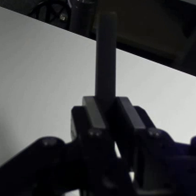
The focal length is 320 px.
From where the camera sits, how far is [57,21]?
814 mm

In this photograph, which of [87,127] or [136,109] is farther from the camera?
[136,109]

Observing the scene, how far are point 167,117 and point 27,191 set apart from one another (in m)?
0.228

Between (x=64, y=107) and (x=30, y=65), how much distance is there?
0.192ft

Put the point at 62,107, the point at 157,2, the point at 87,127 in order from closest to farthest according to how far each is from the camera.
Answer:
the point at 87,127
the point at 62,107
the point at 157,2

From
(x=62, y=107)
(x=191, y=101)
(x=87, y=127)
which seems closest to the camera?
(x=87, y=127)

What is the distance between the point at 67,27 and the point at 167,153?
0.724 m

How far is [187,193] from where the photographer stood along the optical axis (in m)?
0.092

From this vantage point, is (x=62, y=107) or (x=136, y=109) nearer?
(x=136, y=109)

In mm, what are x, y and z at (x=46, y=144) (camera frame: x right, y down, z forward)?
(-20, 18, 121)

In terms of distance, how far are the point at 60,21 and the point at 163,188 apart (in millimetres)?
756

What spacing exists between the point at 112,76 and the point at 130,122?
0.037 metres

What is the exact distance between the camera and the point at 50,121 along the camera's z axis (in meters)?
0.286

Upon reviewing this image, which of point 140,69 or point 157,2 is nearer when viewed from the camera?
point 140,69

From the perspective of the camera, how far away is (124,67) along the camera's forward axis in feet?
1.096

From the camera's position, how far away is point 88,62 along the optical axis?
1.081 ft

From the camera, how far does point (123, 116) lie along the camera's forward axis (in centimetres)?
14.8

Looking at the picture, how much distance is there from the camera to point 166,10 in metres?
0.646

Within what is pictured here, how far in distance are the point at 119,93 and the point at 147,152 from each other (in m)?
0.199

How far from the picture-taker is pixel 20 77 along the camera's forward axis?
12.01 inches

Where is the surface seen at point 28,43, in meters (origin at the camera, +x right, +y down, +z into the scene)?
(-0.074, -0.058, 0.329)

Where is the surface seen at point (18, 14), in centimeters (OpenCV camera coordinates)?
(-9.1, -9.6, 34.9)

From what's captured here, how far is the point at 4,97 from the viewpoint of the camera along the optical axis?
290 mm
